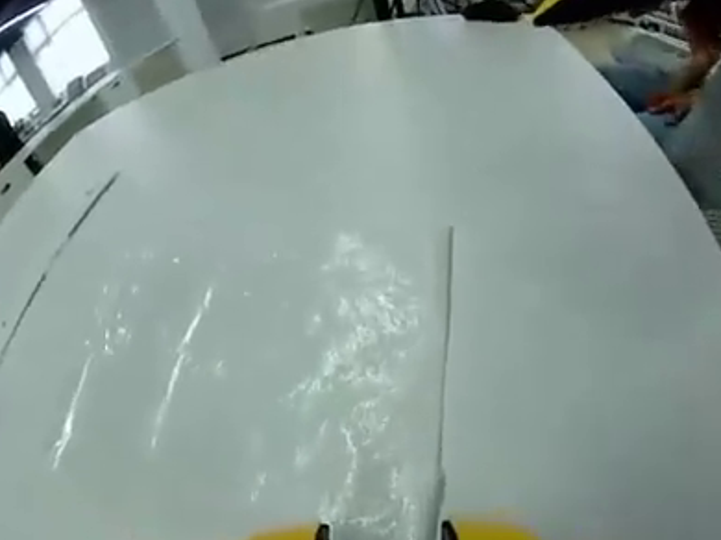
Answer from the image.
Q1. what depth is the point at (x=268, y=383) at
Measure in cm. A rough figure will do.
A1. ~17 cm

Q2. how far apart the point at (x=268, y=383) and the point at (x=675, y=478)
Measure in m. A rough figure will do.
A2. ~0.18 m

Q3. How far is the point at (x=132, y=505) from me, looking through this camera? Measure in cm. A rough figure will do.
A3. ~14 cm

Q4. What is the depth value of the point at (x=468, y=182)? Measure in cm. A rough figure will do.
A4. ~24 cm

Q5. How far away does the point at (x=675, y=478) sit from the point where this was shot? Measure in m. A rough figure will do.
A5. ~0.10 m

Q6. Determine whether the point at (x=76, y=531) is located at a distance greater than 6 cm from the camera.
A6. Yep

